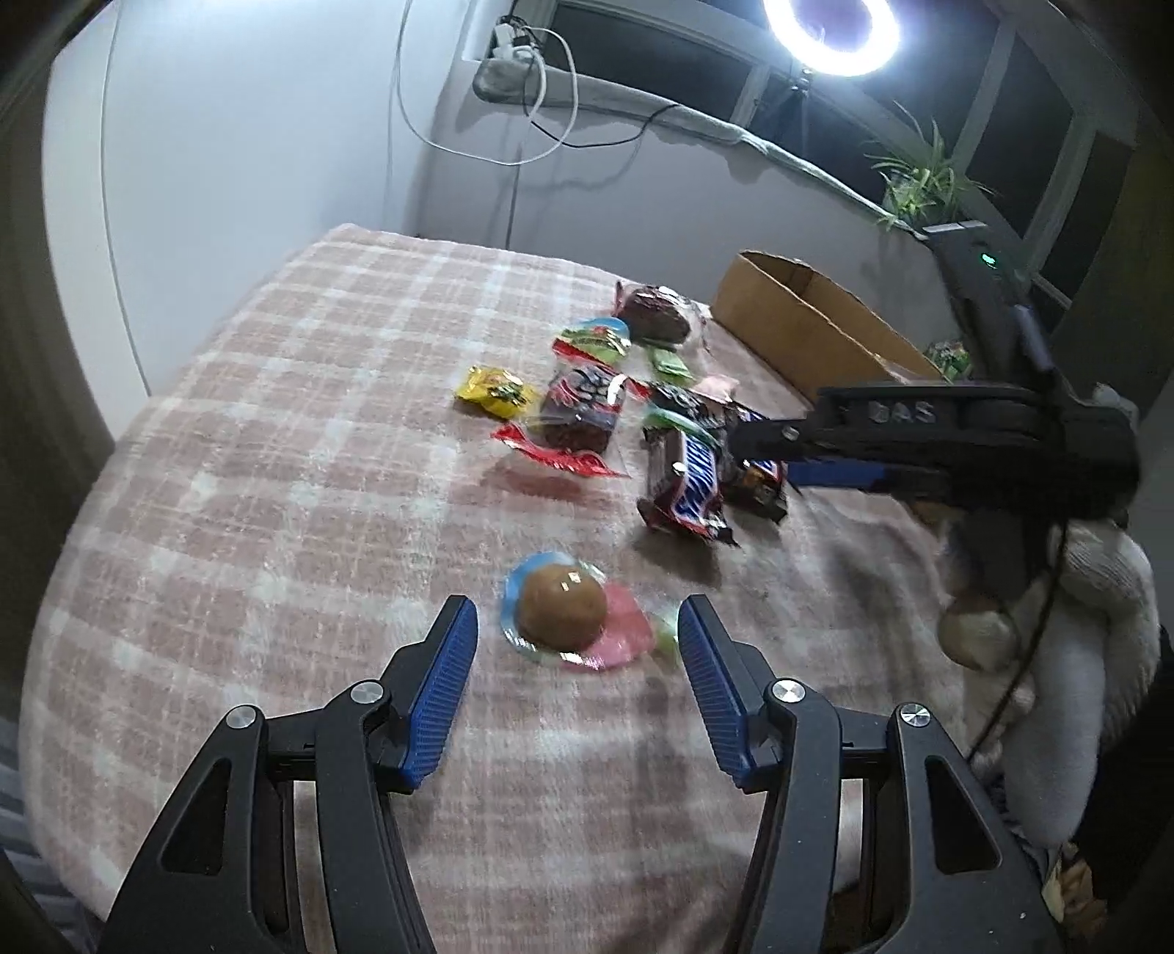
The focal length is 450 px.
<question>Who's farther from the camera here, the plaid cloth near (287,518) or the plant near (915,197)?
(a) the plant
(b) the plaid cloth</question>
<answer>a</answer>
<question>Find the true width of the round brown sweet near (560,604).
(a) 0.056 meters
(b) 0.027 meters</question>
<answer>b</answer>
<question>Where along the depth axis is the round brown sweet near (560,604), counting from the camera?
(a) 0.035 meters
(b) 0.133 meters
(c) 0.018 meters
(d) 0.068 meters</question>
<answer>b</answer>
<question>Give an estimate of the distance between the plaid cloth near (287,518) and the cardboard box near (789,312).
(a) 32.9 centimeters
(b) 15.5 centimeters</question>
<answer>a</answer>
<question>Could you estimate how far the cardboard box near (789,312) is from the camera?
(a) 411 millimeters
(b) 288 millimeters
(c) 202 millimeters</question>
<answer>b</answer>
